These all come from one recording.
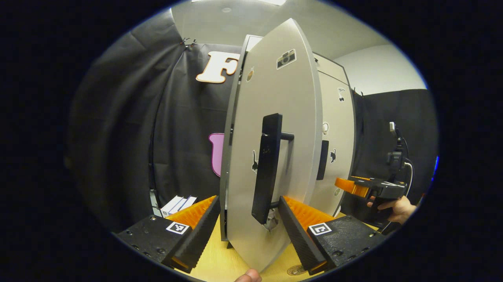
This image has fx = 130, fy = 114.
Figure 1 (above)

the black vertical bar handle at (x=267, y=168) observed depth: 138 mm.
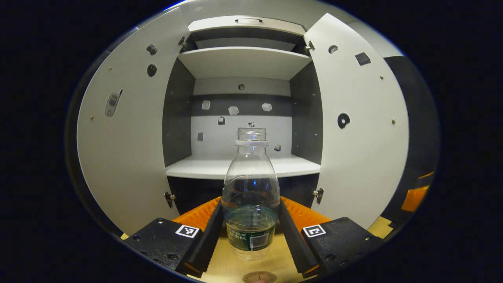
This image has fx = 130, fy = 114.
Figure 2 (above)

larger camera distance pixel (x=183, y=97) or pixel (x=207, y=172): Pixel (x=183, y=97).
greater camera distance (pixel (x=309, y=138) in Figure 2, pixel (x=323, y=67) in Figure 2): Pixel (x=309, y=138) in Figure 2.
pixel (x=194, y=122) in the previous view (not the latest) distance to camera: 624 mm.
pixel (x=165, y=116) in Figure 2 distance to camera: 302 mm.
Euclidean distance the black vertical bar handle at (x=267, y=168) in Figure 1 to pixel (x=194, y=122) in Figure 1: 606 mm.
